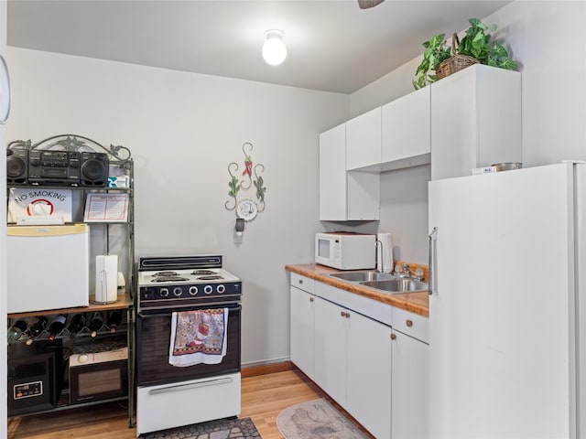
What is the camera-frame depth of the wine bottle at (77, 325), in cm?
275.8
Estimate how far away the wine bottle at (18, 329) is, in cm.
261.5
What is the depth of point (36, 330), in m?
2.68
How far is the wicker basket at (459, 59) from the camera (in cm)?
212.4
